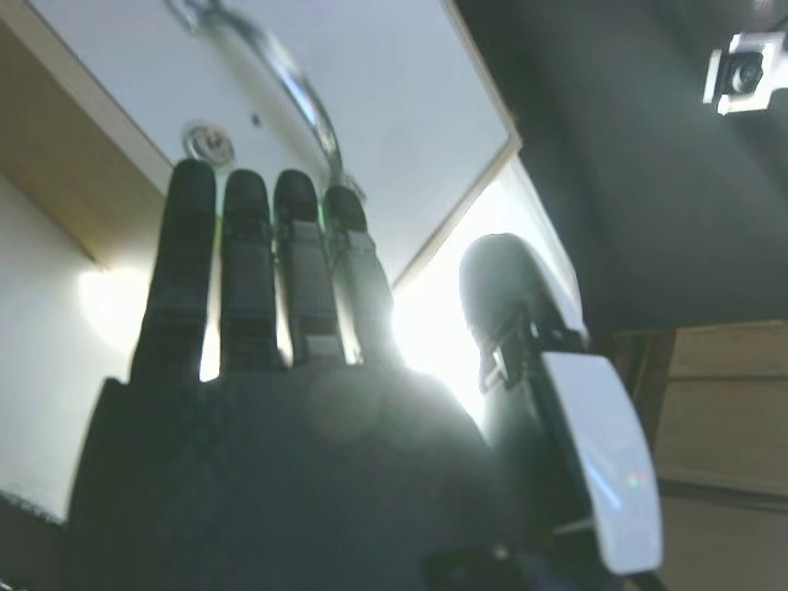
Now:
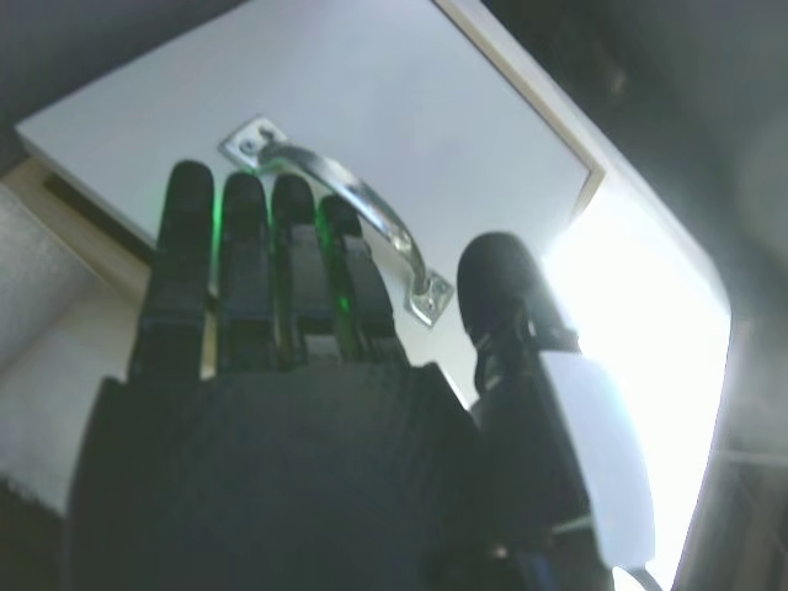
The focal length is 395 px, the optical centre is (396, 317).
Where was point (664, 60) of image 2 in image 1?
[564, 92]
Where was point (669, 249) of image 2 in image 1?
[545, 252]
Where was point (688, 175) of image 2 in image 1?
[566, 197]
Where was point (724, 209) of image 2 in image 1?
[588, 233]
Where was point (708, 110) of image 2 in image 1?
[590, 144]
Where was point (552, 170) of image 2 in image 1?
[481, 123]
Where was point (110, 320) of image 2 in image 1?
out of view
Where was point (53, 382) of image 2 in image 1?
out of view
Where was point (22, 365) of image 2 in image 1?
out of view
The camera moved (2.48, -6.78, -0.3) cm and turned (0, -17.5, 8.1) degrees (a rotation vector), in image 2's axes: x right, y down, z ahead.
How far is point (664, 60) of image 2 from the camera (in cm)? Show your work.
Same point in image 1: (564, 92)
Lens distortion: too large to triangulate
Estimated depth ≈ 64.6 cm
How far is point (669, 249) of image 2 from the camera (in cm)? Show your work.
Same point in image 1: (545, 252)
Lens distortion: too large to triangulate
Estimated depth ≈ 64.9 cm
